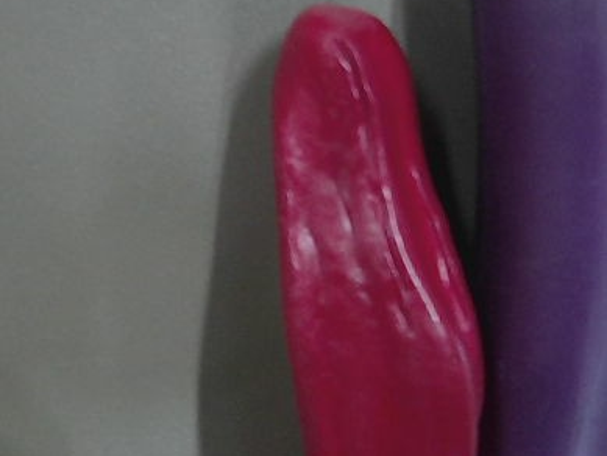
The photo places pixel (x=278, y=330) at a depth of 16.8 cm.
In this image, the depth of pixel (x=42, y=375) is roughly 15.3 cm.
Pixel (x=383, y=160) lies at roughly 14.6 cm from the camera.
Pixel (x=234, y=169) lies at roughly 16.0 cm from the camera.
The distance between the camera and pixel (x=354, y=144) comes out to 14.6 cm.
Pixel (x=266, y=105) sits 16.0 cm from the camera.
